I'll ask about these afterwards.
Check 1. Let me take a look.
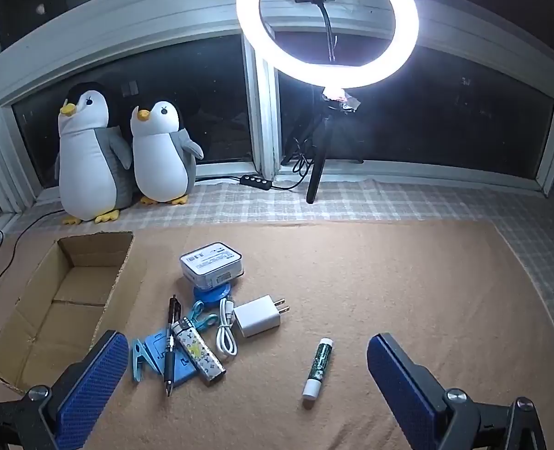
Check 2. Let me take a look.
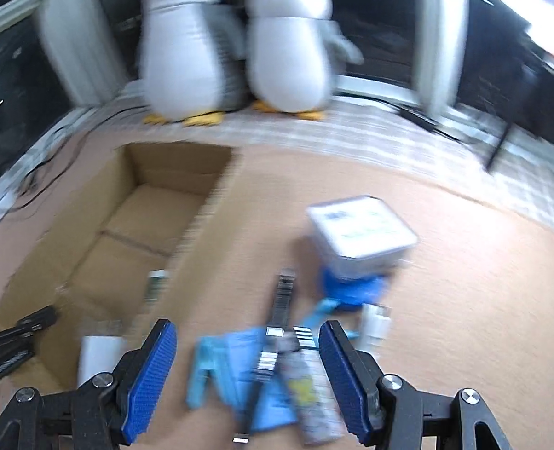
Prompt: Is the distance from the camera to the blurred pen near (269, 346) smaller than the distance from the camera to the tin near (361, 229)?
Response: Yes

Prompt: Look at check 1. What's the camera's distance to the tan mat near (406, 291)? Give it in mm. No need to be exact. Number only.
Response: 356

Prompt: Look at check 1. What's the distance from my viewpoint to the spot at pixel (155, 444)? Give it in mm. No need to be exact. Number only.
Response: 199

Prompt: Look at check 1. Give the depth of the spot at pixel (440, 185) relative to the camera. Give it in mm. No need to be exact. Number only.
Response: 595

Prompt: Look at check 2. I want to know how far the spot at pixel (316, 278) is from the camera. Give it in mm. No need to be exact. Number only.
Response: 226

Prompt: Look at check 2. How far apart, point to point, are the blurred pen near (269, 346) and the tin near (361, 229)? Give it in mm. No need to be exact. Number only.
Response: 109

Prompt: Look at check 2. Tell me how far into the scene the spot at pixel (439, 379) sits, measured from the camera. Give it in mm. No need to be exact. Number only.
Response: 162

